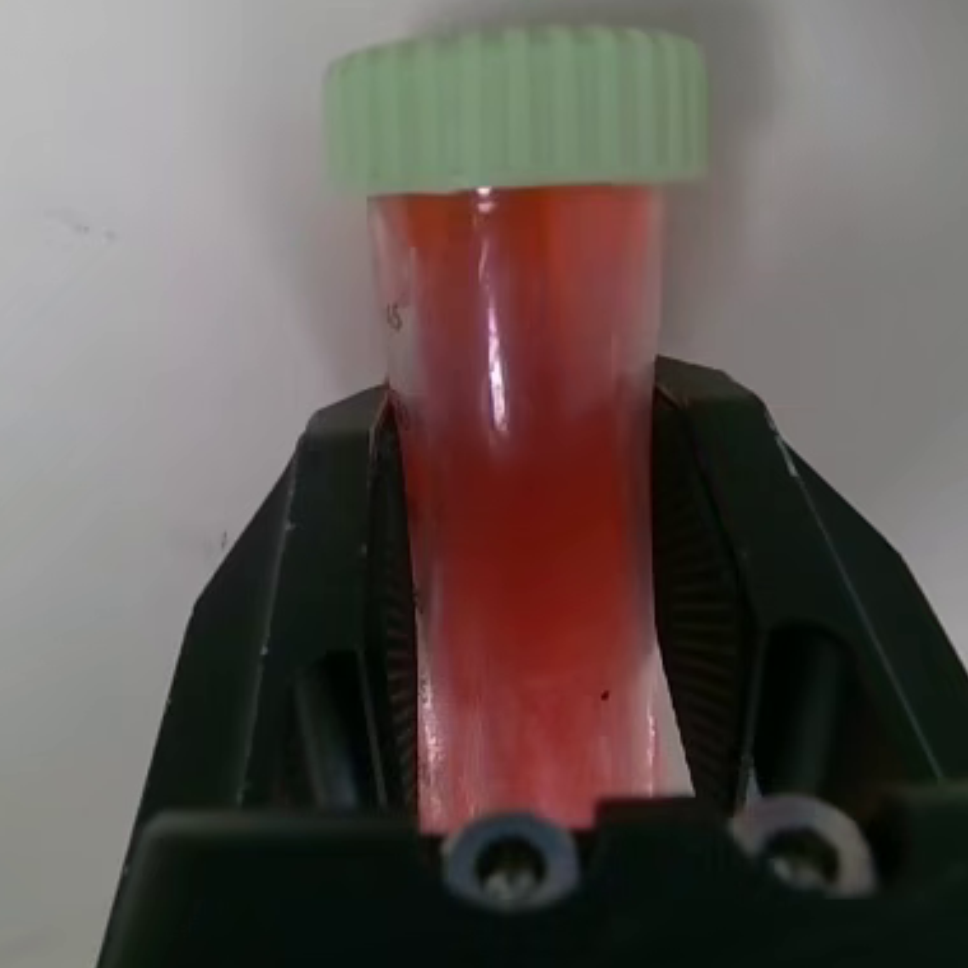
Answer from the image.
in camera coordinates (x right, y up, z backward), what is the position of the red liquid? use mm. (6, 6, -81)
